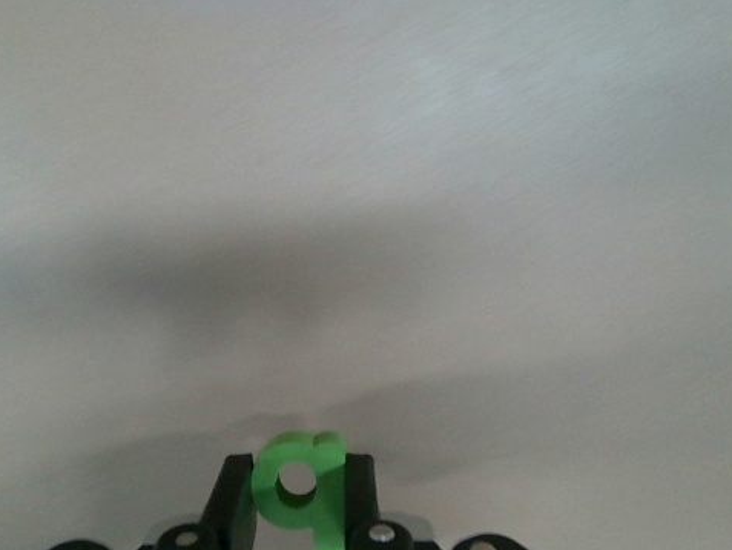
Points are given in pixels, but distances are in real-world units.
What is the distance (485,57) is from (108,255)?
0.412 ft

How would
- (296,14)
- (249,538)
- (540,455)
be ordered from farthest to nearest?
(540,455), (296,14), (249,538)

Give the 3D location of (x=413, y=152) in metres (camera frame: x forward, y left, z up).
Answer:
(0.174, -0.014, 0.036)

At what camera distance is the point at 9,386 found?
0.182 meters

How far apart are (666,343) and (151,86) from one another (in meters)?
0.172

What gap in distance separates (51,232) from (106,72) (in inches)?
1.99

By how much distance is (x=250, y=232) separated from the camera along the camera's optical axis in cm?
17.6

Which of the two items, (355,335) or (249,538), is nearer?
(249,538)

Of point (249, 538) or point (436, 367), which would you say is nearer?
point (249, 538)

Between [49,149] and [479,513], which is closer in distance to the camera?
[49,149]

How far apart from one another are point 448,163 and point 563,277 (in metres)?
0.049

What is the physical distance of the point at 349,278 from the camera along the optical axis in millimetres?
179

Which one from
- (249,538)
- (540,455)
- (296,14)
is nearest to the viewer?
(249,538)

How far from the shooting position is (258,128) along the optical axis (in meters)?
0.171

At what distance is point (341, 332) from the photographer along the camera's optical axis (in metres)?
0.181

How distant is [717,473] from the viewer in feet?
0.629

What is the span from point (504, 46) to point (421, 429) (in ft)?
0.382

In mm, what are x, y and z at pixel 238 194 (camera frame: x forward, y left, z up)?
(174, 38, 24)

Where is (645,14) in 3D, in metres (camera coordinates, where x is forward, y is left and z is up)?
(0.170, -0.079, 0.074)

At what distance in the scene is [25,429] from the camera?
0.184 meters

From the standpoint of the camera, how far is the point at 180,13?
0.544 feet

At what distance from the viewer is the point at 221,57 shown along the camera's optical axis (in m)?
0.168

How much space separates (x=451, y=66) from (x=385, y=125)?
25mm
